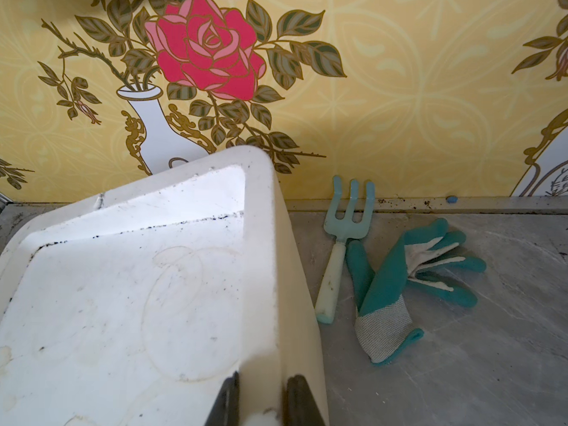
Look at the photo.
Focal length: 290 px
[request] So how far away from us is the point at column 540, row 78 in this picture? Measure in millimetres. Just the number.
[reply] 309
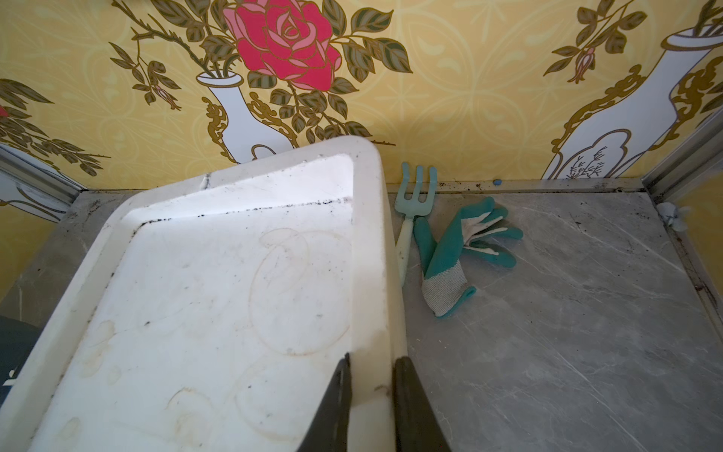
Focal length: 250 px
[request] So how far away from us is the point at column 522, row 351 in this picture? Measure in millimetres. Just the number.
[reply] 316
